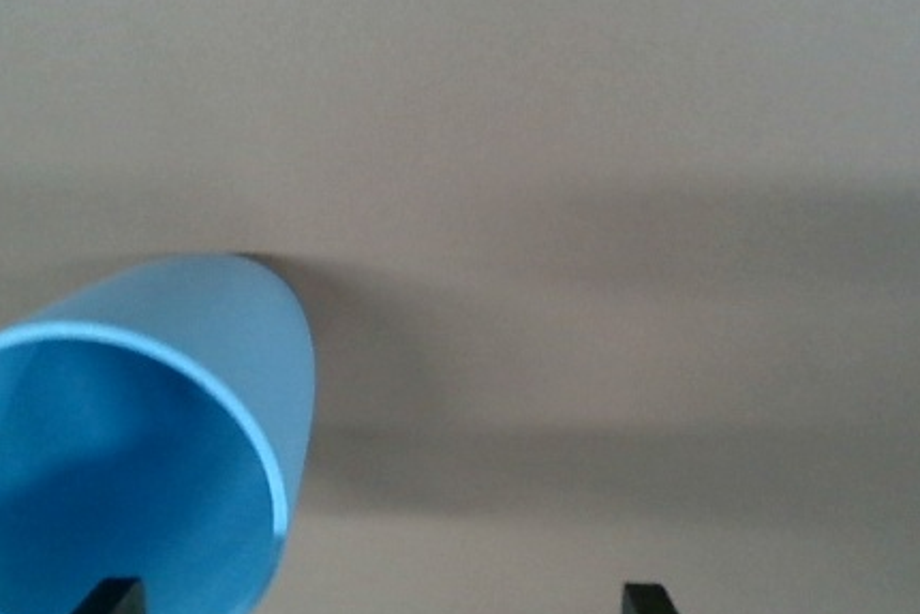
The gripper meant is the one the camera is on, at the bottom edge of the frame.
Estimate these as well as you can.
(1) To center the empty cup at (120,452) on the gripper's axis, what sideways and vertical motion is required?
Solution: 8.2 cm to the left, then 0.8 cm up
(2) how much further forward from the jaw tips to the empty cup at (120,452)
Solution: approximately 7.6 cm
